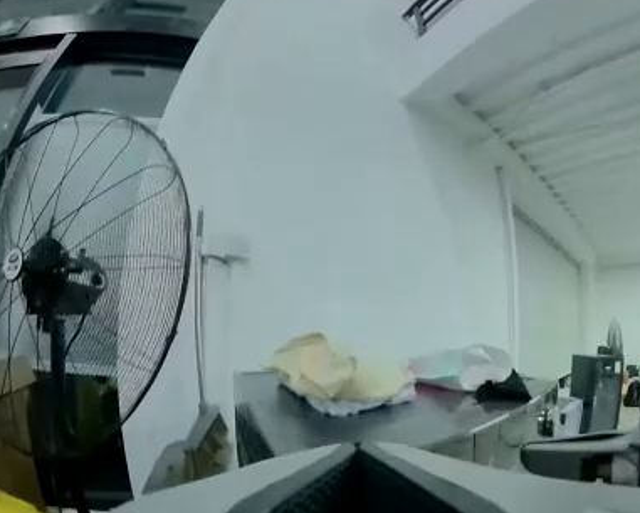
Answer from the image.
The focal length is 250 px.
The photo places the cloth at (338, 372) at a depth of 11 inches.
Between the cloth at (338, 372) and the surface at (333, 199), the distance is 37 inches.
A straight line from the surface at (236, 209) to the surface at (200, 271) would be 11 inches long.
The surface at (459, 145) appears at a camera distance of 67 inches.
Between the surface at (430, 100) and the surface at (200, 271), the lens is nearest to the surface at (200, 271).
